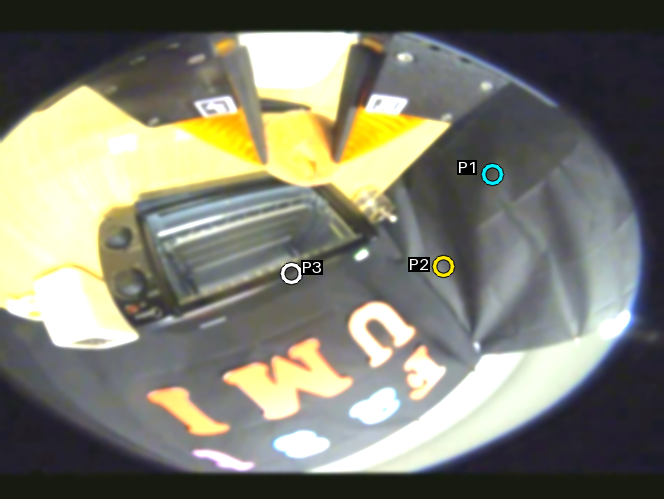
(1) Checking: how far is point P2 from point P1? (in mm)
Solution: 520 mm
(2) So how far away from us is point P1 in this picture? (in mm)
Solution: 702 mm
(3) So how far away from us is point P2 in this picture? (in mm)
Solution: 1006 mm
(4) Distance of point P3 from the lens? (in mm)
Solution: 273 mm
